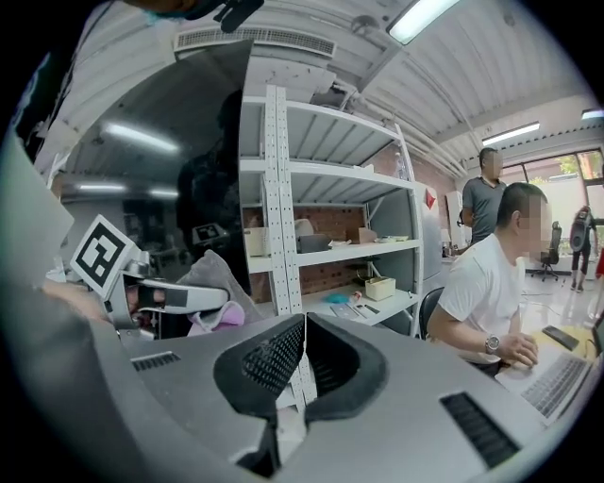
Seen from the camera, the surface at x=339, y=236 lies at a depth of 1529 mm.
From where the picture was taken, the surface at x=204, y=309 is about 130 mm away.
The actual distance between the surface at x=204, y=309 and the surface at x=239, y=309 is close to 47 mm.
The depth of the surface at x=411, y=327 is 1015 mm.
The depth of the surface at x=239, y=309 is 167 mm.
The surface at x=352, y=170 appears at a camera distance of 745 mm.
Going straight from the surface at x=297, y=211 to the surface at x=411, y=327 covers 1551 mm.
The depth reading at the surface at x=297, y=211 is 1383 mm.
